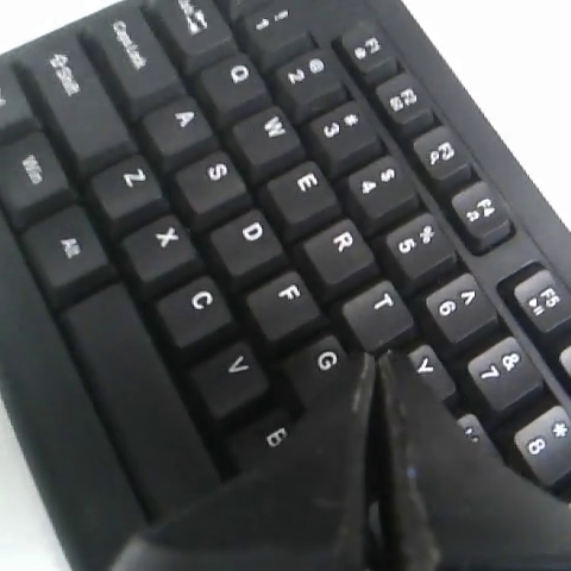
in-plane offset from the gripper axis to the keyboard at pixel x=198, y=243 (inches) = 1.8 left, 1.0 up
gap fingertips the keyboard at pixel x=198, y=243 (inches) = 2.6
